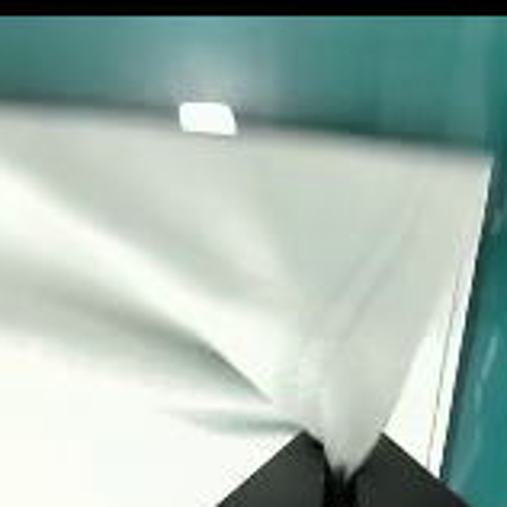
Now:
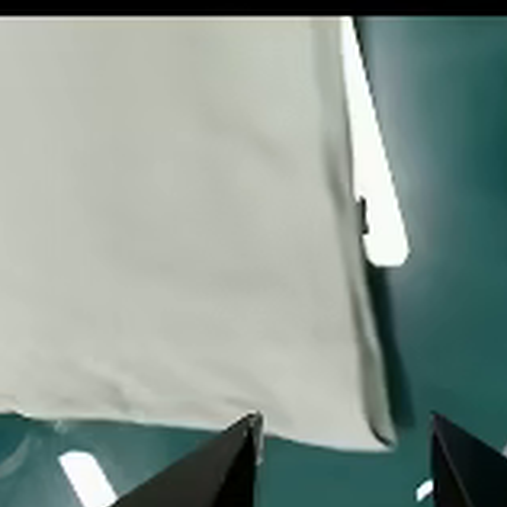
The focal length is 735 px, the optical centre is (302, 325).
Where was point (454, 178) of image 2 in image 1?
out of view
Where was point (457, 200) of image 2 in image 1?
out of view
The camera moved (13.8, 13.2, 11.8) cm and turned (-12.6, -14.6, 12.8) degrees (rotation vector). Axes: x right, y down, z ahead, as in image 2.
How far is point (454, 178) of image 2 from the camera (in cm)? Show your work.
Same point in image 1: out of view, so can't triangulate
Depth ~ 21.4 cm
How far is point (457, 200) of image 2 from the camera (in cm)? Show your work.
Same point in image 1: out of view, so can't triangulate
Depth ~ 21.7 cm
